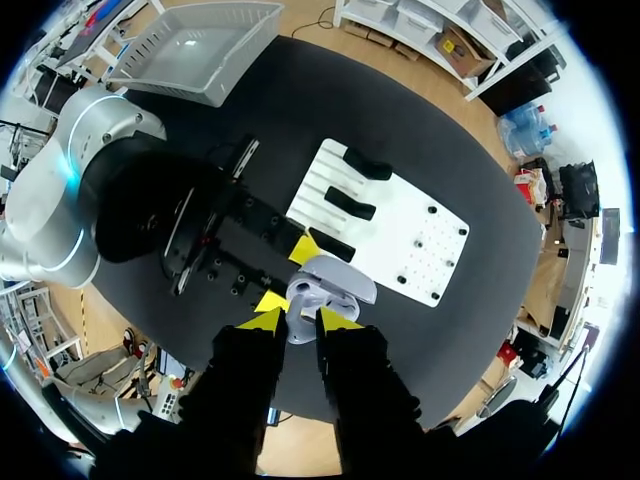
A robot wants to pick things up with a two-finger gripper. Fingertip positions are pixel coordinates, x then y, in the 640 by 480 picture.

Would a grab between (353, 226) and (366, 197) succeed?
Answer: Yes

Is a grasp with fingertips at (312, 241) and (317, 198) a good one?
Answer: No

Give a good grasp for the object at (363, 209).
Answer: [[339, 218], [352, 191]]

